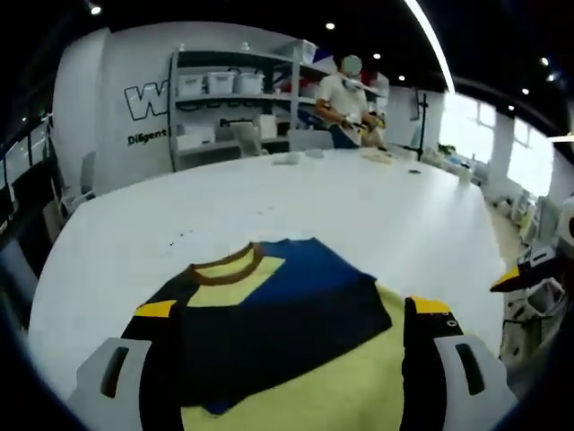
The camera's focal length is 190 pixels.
### Tell me the distance from the viewpoint to the shelves at (229, 103). Roughly is fine.
~222 centimeters

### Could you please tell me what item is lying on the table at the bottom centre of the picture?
It is a shirt in yellow, blue and black.

### please estimate depth for the surface at (256, 124)
Roughly is fine.
~221 centimeters

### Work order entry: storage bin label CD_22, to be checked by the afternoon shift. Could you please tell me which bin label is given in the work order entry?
CD_22

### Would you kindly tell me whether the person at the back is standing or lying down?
The person at the back is standing.

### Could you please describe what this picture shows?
A wide-angle view from a robot or gripper shows a multicoloured shirt on a large white table, with a person and storage shelves in the background.

